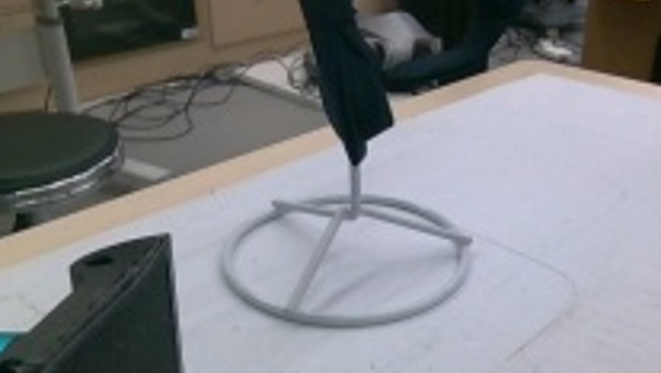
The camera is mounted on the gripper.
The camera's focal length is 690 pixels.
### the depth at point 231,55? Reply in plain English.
The range from the camera to point 231,55 is 10.0ft.

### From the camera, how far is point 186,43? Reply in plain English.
Measured from the camera, point 186,43 is 9.5ft away.

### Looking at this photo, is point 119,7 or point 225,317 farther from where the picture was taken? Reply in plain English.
Of point 119,7 and point 225,317, the one farther from the camera is point 119,7.

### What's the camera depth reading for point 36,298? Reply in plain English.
Point 36,298 has a depth from the camera of 1.2ft.

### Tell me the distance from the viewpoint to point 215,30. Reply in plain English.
Point 215,30 sits 9.7ft from the camera.

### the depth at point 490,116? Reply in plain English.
The depth of point 490,116 is 1.9ft.

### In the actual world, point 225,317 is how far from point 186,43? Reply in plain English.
Measured in 3D, the distance from point 225,317 to point 186,43 is 8.8ft.

